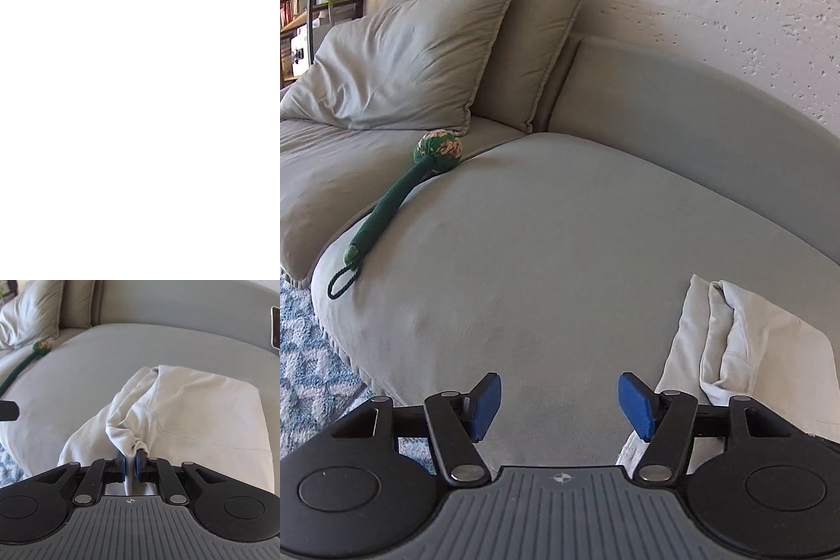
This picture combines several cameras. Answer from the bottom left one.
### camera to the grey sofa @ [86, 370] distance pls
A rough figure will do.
Looks like 14 inches.

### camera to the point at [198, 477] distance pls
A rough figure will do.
Looks like 3 inches.

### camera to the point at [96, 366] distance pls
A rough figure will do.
Looks like 14 inches.

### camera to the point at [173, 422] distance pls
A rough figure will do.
Looks like 7 inches.

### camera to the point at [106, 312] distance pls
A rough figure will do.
Looks like 24 inches.

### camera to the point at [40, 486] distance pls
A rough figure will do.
Looks like 2 inches.

